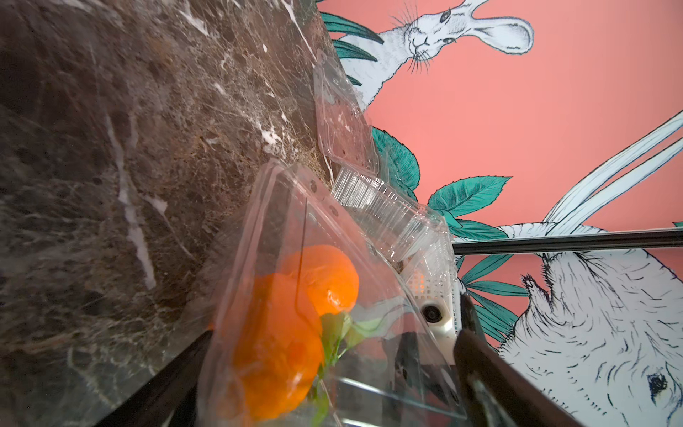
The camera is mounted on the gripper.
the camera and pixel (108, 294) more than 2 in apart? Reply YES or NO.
YES
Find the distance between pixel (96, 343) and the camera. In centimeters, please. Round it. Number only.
10
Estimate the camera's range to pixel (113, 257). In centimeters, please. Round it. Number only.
11
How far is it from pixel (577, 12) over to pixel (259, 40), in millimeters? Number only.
444
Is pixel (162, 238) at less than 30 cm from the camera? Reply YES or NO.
YES
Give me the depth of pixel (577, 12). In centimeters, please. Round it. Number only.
34
